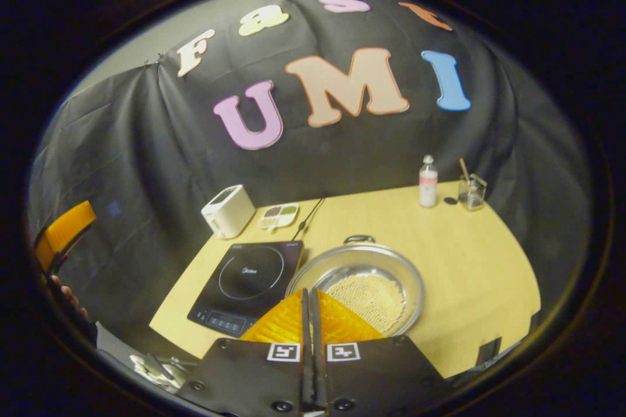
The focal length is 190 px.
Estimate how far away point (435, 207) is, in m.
0.540
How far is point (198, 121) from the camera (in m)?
0.592
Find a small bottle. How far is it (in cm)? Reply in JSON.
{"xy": [428, 182], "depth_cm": 51.4}
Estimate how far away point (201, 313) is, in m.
0.340
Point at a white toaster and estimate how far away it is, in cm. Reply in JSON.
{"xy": [228, 210], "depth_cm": 68.2}
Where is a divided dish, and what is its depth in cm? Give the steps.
Location: (278, 216)
Edges: (259, 221), (297, 212)
Size in pixels = sqrt((297 - 259)^2 + (221 - 212)^2) = 39 px
Real size ≈ 15.9 cm
Depth = focal length * real size / size in pixels = 190 * 15.9 / 39 = 77.5 cm
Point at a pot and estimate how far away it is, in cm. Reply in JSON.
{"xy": [360, 286], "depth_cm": 38.6}
